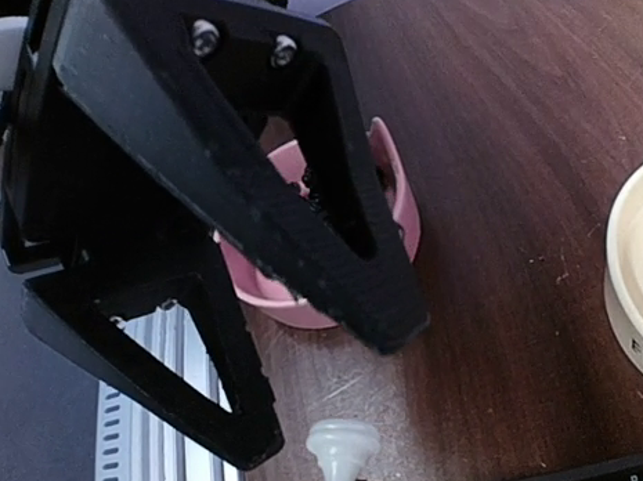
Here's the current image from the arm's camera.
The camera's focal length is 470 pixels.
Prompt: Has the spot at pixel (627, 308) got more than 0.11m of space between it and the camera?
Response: yes

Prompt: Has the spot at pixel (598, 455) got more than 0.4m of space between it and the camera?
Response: no

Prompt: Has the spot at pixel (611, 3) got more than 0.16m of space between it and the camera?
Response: yes

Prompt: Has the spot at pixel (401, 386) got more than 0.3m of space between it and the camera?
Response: no

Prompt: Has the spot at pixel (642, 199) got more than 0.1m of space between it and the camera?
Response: yes

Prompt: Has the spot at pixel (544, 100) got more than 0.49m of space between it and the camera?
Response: no

